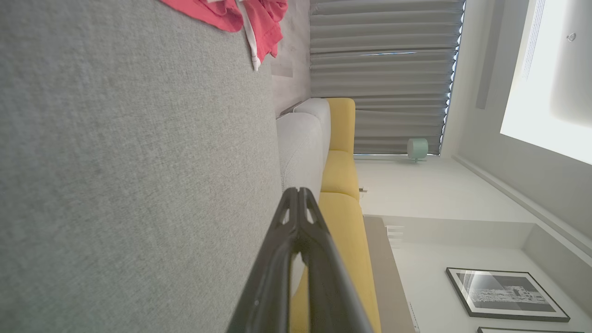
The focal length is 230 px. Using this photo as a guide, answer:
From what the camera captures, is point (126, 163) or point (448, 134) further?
point (448, 134)

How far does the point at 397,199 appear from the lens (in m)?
2.313

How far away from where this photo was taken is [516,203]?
2133 mm

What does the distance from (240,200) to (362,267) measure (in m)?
1.002

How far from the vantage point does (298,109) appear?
1.743 meters

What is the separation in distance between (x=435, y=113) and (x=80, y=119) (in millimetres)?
4103

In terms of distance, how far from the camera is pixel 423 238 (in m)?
2.056

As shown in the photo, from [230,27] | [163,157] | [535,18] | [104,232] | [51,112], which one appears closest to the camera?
[51,112]

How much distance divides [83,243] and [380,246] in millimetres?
1791

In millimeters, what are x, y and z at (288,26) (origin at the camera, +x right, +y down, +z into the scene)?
(-69, -1328, 1962)

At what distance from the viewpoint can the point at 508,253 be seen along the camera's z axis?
1.914 meters

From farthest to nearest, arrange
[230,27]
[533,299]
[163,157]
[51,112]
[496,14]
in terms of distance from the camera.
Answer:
[496,14], [533,299], [230,27], [163,157], [51,112]

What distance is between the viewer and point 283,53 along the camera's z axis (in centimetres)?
183.9

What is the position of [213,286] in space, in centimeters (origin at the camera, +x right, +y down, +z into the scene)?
(-7.5, 10.1, 20.4)

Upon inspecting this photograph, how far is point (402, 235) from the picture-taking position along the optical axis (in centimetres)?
204.0

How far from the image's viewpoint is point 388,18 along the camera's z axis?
10.046ft

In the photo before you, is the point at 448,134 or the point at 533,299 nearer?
the point at 533,299

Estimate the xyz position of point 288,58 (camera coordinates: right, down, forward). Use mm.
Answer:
(-67, -1083, 2047)

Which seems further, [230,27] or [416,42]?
[416,42]

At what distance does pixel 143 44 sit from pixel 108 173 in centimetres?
7.8

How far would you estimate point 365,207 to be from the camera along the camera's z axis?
217.5 cm

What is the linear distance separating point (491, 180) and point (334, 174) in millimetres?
1983

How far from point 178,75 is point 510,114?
10.997 ft
